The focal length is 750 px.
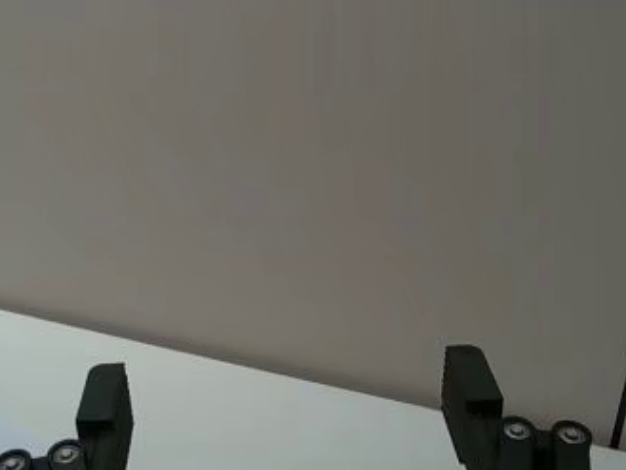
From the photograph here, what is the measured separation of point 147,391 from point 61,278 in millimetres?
121

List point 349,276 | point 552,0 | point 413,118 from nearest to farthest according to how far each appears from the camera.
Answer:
point 552,0
point 413,118
point 349,276

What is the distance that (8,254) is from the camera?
54.5cm

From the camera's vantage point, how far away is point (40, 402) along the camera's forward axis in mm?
458

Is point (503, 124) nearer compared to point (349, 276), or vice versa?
point (503, 124)

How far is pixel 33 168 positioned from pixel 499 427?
44.0cm

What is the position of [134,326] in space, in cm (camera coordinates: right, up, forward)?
(-13.0, -6.6, 54.1)

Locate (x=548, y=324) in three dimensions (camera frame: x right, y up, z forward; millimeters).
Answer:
(144, -54, 472)

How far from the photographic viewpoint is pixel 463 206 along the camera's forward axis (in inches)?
18.01

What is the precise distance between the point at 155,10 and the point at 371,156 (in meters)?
0.164

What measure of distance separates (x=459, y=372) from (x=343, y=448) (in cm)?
30.1

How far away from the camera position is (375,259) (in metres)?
0.482

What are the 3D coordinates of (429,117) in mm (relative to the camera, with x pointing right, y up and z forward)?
(68, 70, 444)

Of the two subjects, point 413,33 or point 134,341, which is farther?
point 134,341

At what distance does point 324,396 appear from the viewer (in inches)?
19.24

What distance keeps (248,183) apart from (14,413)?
0.658 ft

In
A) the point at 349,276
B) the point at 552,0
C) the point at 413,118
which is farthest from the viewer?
the point at 349,276

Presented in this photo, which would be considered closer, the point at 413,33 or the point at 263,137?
the point at 413,33

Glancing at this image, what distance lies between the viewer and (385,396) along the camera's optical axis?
1.687ft

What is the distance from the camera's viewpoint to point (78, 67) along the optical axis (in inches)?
18.96

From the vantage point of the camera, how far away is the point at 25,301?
55.4 centimetres

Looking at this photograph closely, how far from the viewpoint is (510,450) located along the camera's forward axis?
14.7cm

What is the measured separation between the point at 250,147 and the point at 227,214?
0.162 feet
